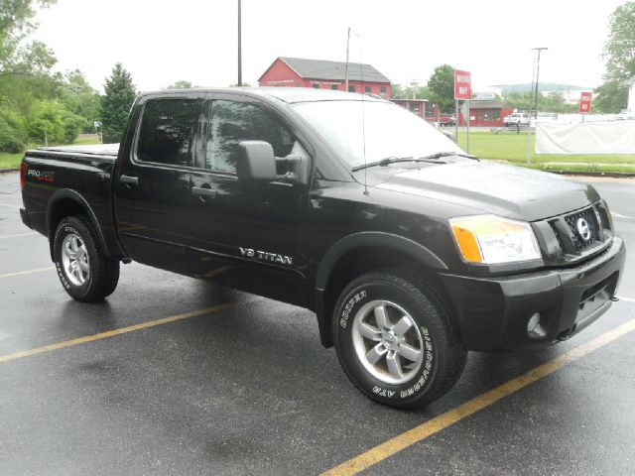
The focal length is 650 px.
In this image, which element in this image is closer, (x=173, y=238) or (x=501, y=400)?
(x=501, y=400)

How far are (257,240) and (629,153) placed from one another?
1888 cm

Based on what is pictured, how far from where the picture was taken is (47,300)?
6.18 metres

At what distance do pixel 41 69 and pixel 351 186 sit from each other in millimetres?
37123

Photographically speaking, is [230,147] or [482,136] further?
[482,136]

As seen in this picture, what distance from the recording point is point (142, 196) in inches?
199

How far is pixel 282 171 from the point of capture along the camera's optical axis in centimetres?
416

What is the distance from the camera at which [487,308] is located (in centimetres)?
329

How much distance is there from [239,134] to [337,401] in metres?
1.91

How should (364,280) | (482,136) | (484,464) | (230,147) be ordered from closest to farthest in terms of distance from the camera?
1. (484,464)
2. (364,280)
3. (230,147)
4. (482,136)

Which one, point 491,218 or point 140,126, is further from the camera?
point 140,126

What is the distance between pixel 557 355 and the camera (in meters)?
4.56

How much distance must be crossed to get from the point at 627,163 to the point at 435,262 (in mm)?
19673

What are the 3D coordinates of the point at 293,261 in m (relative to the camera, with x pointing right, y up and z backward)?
(-0.15, -0.15, -4.11)

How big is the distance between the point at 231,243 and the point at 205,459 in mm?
1603

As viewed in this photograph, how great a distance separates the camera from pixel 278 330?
523 centimetres

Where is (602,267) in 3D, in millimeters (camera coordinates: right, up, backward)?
(1622, -166, -3693)

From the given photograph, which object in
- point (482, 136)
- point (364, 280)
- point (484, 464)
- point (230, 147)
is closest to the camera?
point (484, 464)

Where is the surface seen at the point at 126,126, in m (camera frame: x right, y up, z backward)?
(-1.57, 0.91, -5.32)

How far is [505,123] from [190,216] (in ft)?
262

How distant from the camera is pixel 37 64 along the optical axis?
36312 mm

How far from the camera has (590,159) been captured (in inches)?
888

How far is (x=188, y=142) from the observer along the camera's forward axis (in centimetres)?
480
